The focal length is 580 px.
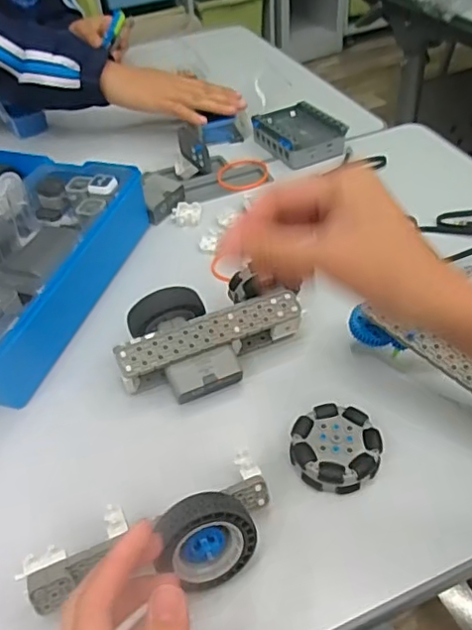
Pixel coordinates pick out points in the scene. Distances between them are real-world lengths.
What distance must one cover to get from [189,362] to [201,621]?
0.182m

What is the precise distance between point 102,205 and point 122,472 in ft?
0.831

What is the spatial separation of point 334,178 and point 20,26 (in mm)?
558

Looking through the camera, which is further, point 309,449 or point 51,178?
point 51,178

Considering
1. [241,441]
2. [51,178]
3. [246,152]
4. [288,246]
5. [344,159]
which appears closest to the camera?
[288,246]

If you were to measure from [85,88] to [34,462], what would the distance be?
1.562 ft

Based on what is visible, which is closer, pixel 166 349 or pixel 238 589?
pixel 238 589

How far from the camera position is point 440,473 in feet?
1.345

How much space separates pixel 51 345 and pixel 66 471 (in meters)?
0.116

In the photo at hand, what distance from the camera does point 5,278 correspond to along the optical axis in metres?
0.505

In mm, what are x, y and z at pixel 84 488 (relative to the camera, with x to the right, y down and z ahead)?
(-107, 123, 406)

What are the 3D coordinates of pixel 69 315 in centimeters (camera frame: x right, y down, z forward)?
(-14.4, 0.1, 50.3)

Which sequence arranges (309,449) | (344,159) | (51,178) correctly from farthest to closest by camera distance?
1. (344,159)
2. (51,178)
3. (309,449)

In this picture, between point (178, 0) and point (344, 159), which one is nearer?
point (344, 159)

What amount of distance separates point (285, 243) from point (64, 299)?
0.253 meters

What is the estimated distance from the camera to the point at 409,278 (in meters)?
0.296

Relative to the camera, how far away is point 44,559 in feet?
1.095

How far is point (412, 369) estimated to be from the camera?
1.525ft

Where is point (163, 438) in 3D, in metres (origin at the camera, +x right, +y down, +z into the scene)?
(-0.056, 0.094, 0.438)

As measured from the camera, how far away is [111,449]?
430 mm

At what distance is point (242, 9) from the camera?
221.0cm

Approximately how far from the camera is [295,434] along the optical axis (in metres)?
0.402

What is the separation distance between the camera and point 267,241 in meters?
0.307
